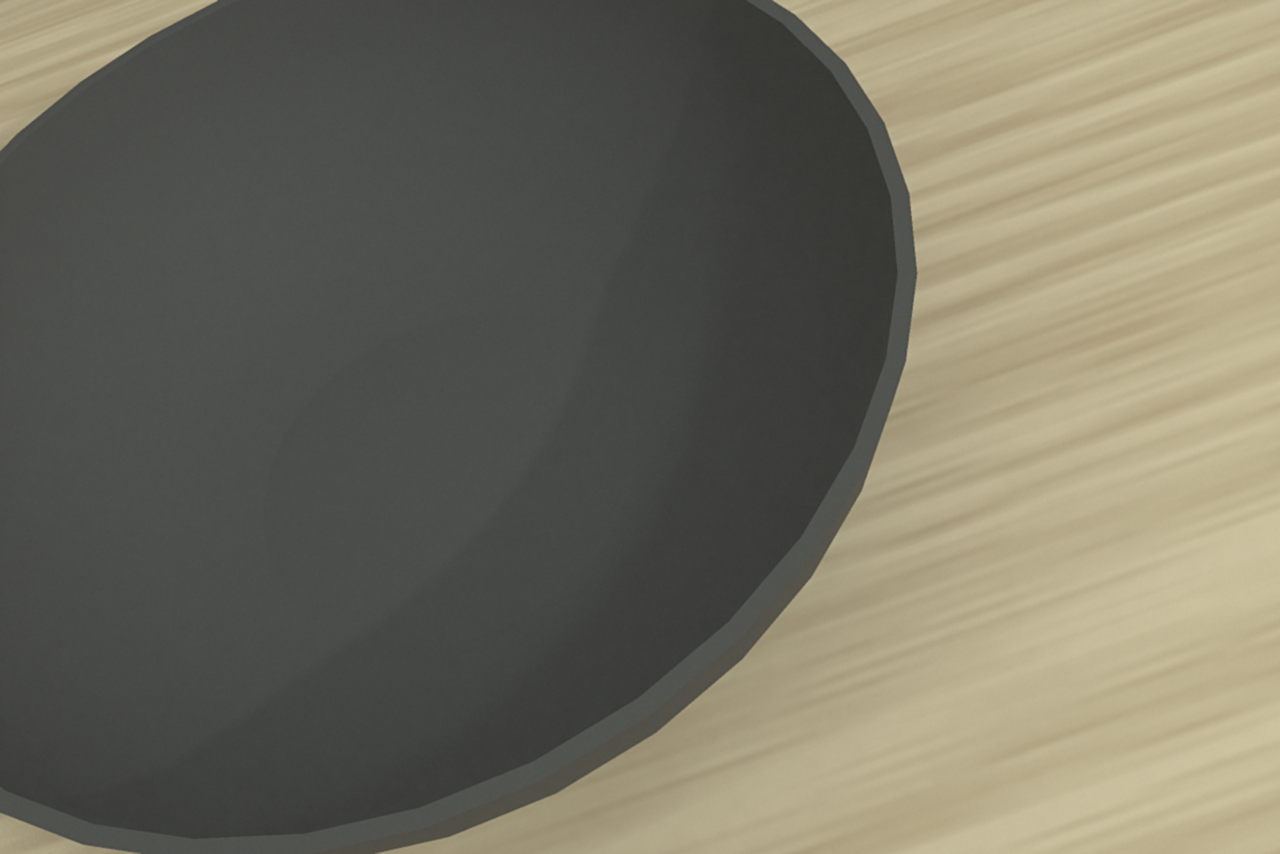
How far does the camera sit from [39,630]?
0.27 m

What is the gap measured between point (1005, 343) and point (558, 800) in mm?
121

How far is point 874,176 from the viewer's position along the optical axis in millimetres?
245

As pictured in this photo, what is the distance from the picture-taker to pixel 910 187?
1.030 feet

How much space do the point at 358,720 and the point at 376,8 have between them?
0.488 feet

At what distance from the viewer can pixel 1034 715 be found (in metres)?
0.24

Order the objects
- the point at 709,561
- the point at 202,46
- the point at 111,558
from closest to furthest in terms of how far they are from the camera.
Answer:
1. the point at 709,561
2. the point at 111,558
3. the point at 202,46

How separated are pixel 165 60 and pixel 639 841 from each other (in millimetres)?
185

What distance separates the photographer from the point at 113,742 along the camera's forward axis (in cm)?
24.9

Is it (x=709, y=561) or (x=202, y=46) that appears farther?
(x=202, y=46)

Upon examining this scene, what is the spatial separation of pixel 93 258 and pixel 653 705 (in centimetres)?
17.6

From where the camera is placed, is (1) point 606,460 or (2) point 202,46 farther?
(2) point 202,46

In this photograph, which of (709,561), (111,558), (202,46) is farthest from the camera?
(202,46)

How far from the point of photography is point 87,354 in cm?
30.4

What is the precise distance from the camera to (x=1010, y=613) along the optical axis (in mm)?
255

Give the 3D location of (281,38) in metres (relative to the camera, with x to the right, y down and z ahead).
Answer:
(-0.076, -0.082, 0.312)

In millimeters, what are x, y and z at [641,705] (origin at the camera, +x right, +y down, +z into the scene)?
(0, 37, 197)

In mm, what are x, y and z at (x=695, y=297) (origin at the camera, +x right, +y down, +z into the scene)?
(11, -26, 296)

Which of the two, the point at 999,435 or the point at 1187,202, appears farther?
the point at 1187,202

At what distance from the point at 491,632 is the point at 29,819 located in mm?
88

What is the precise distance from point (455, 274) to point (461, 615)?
3.26 inches

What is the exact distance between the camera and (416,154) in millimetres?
323

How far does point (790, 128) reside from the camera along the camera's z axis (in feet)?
0.90
